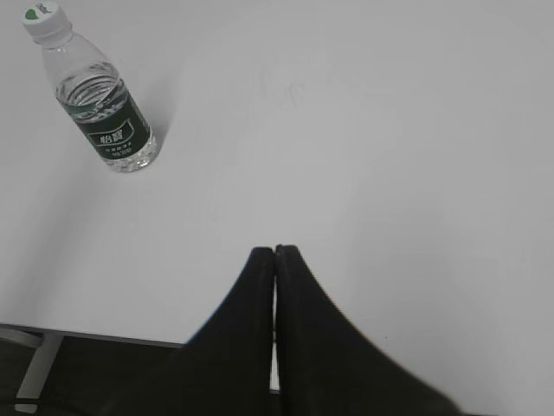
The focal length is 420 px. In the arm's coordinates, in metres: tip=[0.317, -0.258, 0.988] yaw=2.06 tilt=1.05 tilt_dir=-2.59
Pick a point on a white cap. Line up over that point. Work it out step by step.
White cap: at (47, 22)
Going straight down, the gripper lands at: (303, 410)
Offset right in the image ≈ -0.167 m
Offset up in the image ≈ 0.232 m
Image right, in the arm's axes = (cos(yaw), sin(yaw)) = (cos(2.06), sin(2.06)) = (-0.470, 0.883)
Image up, in the arm's axes = (-sin(yaw), cos(yaw)) = (-0.883, -0.470)
Move = offset right * image right + offset up * image up = -0.167 * (-0.470, 0.883) + 0.232 * (-0.883, -0.470) = (-0.126, -0.257) m
Target = tip + move = (0.317, -0.258) + (-0.126, -0.257) = (0.191, -0.515) m
Length of the move = sqrt((-0.126)^2 + (-0.257)^2) = 0.286 m
Lined up before the move (within 0.02 m)? 0.286 >= 0.02, so no
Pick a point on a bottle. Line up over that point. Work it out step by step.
Bottle: at (93, 94)
Going straight down, the gripper lands at: (303, 410)
Offset right in the image ≈ -0.160 m
Offset up in the image ≈ 0.225 m
Image right, in the arm's axes = (cos(yaw), sin(yaw)) = (cos(2.06), sin(2.06)) = (-0.470, 0.883)
Image up, in the arm's axes = (-sin(yaw), cos(yaw)) = (-0.883, -0.470)
Move = offset right * image right + offset up * image up = -0.160 * (-0.470, 0.883) + 0.225 * (-0.883, -0.470) = (-0.123, -0.247) m
Target = tip + move = (0.317, -0.258) + (-0.123, -0.247) = (0.194, -0.505) m
Length of the move = sqrt((-0.123)^2 + (-0.247)^2) = 0.276 m
Lined up before the move (within 0.02 m)? 0.276 >= 0.02, so no
